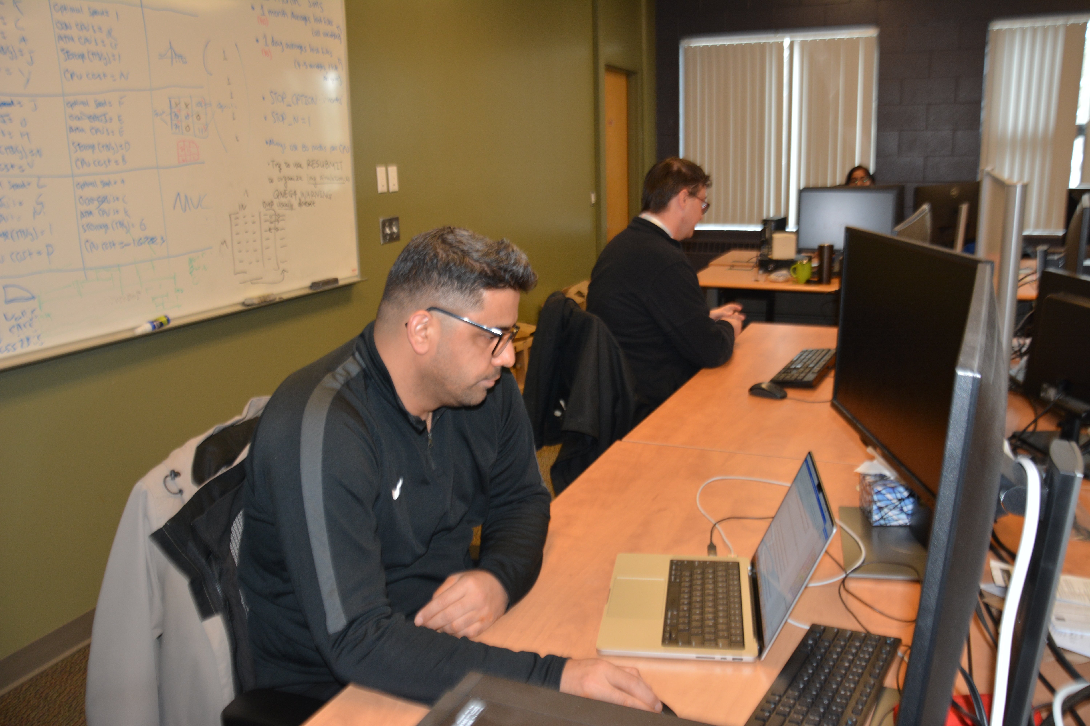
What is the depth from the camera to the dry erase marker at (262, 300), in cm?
283.6
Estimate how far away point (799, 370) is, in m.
2.482
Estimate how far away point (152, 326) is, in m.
2.422
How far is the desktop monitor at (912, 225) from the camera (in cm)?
255.1
